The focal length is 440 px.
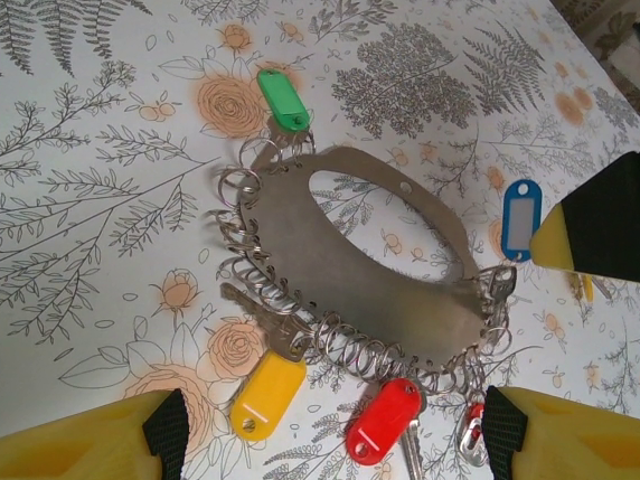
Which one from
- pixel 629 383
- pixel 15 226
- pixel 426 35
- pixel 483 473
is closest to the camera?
pixel 15 226

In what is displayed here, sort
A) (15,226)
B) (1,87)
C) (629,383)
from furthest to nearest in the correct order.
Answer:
(629,383) > (1,87) > (15,226)

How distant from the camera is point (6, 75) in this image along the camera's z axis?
0.212 m

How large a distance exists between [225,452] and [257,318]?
63mm

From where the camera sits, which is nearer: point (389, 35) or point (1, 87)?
point (1, 87)

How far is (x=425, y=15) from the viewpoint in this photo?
1.299 ft

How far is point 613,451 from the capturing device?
7.1 cm

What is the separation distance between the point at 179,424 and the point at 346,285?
0.164 metres

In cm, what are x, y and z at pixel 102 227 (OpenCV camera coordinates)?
(-10.2, -0.6, 20.4)

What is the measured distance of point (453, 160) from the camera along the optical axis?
33.4cm

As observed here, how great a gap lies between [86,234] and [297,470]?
0.146 m

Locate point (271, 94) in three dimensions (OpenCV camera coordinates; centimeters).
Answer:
(-3.0, -9.1, 27.4)

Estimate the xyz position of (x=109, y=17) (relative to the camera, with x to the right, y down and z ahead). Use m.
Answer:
(-0.120, -0.127, 0.250)

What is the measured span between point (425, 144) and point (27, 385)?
280mm

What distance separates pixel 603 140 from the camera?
0.455 m

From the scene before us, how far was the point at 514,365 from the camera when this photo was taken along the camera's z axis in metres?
0.281

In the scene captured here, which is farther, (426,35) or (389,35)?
(426,35)

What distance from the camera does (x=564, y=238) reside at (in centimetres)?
20.5

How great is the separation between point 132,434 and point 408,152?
27.8 centimetres

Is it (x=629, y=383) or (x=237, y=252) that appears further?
(x=629, y=383)

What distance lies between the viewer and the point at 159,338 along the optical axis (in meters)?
0.196

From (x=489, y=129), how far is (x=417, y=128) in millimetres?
82

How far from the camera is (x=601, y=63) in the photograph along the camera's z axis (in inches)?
22.48
